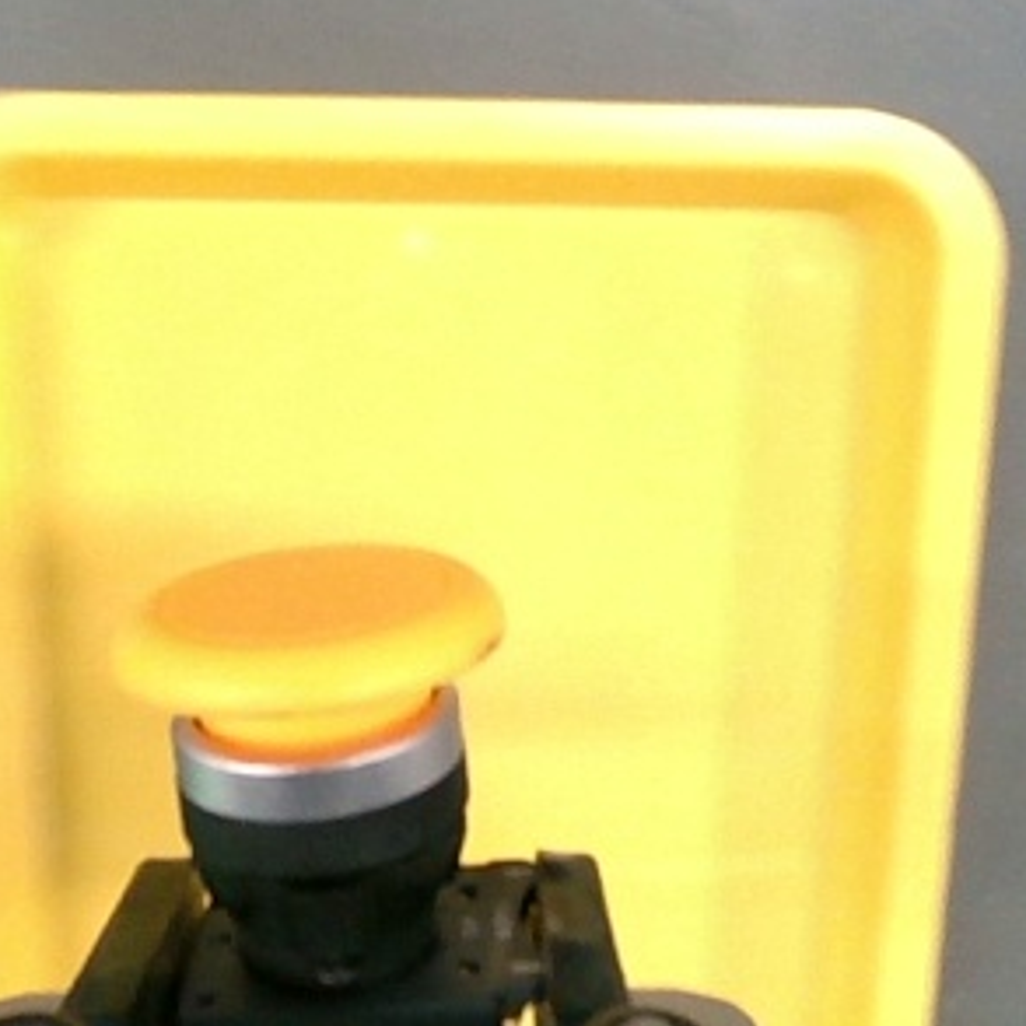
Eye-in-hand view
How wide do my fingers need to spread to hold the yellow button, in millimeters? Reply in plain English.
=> I'd estimate 37 mm.
